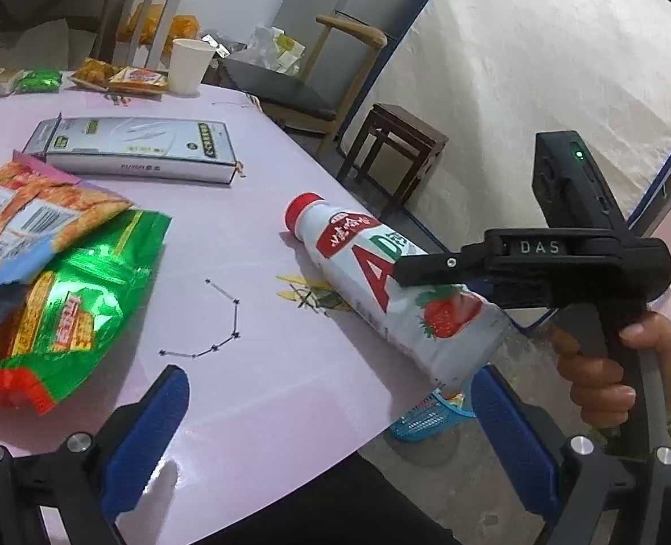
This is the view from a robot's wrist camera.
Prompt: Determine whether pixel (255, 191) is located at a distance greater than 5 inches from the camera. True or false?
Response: True

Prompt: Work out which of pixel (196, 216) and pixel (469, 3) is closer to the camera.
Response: pixel (196, 216)

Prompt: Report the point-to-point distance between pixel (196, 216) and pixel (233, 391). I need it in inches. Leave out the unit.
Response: 6.1

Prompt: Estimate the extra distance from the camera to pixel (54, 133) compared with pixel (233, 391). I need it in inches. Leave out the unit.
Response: 1.6

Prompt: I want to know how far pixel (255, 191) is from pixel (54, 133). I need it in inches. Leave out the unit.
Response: 8.3

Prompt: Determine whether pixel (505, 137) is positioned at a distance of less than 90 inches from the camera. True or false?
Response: True

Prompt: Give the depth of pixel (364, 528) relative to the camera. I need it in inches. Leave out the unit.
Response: 6.9

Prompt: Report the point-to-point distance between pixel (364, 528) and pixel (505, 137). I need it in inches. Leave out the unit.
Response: 62.3

